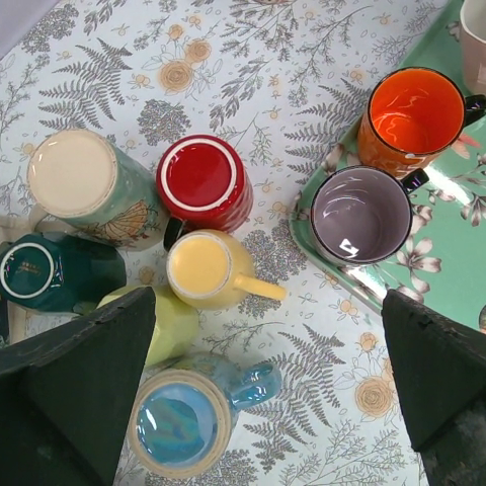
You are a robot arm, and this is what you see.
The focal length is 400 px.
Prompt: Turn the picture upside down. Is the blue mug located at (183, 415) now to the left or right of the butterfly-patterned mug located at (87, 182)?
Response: left

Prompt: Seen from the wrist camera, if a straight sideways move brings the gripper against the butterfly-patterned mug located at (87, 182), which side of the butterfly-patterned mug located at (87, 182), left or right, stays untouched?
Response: left

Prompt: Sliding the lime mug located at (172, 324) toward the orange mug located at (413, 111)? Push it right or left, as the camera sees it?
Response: right

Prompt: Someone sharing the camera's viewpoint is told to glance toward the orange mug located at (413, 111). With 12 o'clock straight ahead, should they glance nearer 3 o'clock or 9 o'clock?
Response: 3 o'clock

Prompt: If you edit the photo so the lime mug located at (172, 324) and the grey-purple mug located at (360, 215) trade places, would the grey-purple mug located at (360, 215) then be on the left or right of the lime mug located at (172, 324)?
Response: left

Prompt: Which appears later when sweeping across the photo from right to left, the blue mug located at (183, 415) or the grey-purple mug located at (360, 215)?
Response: the blue mug

